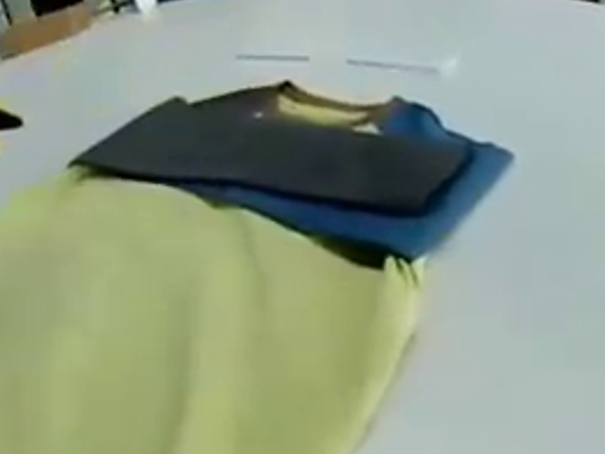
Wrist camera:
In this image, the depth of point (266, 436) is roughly 17cm.
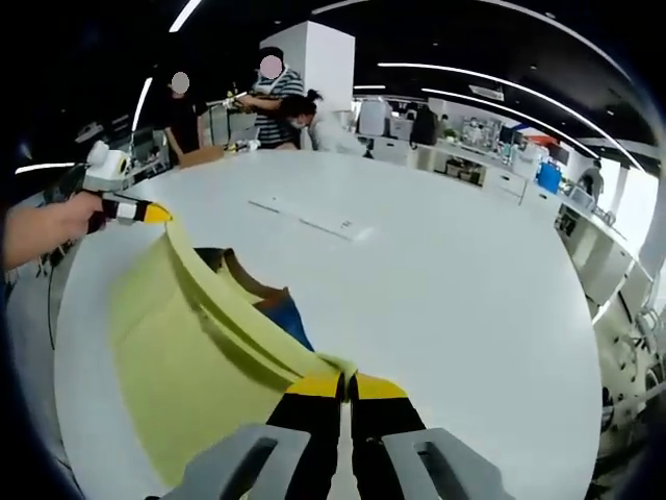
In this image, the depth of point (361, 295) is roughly 24cm.
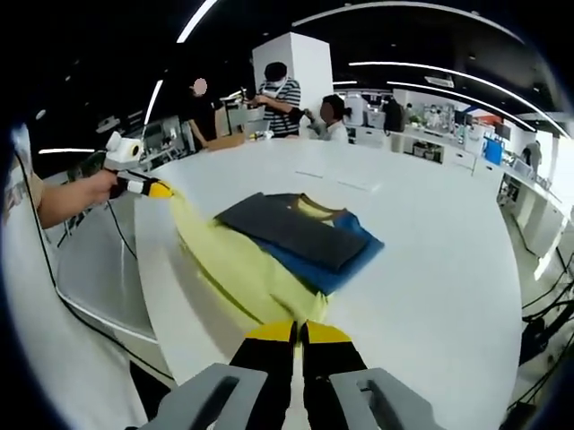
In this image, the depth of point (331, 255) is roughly 28cm.
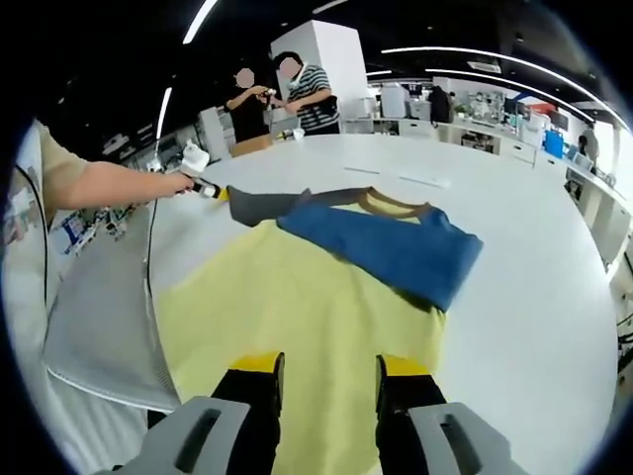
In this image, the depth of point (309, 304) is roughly 22cm.
